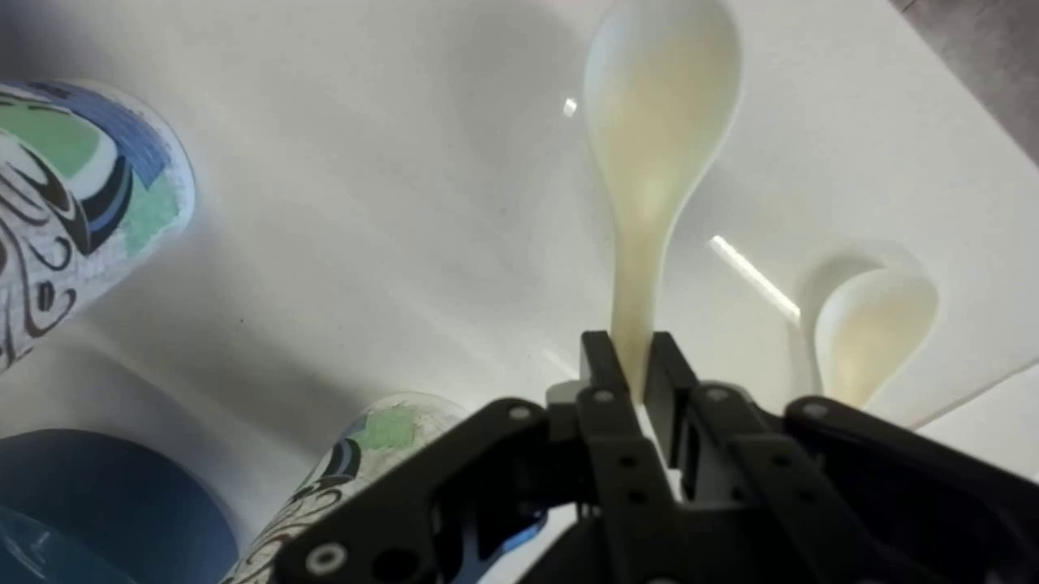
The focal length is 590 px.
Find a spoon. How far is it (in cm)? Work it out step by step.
Pixel: (874, 323)
Edge pixels: (821, 380), (917, 274)
Apparent span = sqrt((917 - 821)**2 + (380 - 274)**2) = 143 px
Physical span ~ 4.7 cm
Depth = focal length * physical span / apparent span = 590 * 4.7 / 143 = 19.4 cm
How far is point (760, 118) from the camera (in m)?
0.177
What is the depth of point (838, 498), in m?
0.090
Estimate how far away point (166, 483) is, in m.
0.251
